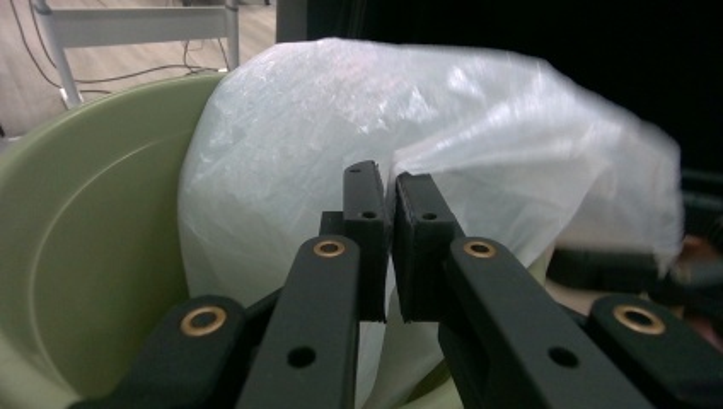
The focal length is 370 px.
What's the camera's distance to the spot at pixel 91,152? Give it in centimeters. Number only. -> 17.1
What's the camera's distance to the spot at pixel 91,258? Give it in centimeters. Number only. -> 17.2
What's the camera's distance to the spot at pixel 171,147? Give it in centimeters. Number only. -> 21.8
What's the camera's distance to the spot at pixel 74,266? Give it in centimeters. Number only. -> 16.0
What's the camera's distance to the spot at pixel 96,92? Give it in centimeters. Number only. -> 169.6
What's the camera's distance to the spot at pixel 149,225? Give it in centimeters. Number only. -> 21.2
